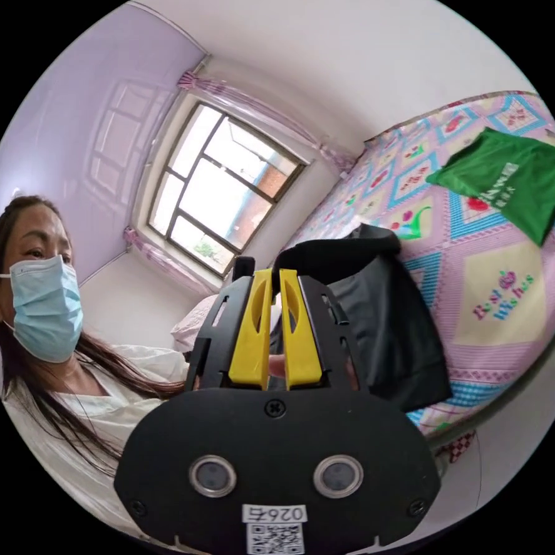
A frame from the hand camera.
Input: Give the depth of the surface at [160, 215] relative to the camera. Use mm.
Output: Estimated at 3469 millimeters.
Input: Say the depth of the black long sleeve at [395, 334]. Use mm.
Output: That's 412 millimeters.
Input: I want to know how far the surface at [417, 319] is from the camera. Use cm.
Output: Estimated at 37.4 centimeters.
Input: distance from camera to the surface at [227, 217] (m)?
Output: 3.405 meters or so.
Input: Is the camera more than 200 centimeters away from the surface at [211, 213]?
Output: yes
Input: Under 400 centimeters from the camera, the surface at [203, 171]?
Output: yes
